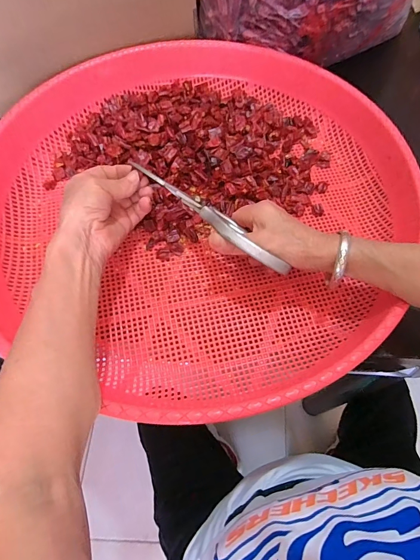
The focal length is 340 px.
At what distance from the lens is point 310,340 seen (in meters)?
0.361

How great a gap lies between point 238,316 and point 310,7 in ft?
1.352

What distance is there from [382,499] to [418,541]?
1.50 inches

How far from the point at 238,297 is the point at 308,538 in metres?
0.231

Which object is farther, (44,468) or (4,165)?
(4,165)

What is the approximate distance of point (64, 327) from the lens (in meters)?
0.281

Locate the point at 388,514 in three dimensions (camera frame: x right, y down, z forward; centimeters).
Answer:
(12.7, 16.7, 22.5)

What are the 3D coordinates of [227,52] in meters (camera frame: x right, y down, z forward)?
(0.028, -0.337, 0.508)

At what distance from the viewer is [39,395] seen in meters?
0.246

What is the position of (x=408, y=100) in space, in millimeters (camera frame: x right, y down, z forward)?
(352, -315, 576)

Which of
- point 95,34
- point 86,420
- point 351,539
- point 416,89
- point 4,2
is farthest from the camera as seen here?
point 416,89

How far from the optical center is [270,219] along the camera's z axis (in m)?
0.333

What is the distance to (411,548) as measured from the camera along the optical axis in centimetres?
19.8

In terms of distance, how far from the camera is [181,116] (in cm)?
47.0

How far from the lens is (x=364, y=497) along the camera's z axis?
24.6 centimetres

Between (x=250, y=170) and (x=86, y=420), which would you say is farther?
(x=250, y=170)

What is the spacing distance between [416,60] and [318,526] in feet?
2.314

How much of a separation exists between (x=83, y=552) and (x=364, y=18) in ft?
2.148

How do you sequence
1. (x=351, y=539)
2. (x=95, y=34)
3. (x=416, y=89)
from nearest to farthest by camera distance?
(x=351, y=539) < (x=95, y=34) < (x=416, y=89)

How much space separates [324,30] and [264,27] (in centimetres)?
8.4

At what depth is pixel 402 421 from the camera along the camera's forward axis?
62.4cm

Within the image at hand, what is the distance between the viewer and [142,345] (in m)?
0.369

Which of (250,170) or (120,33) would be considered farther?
(120,33)
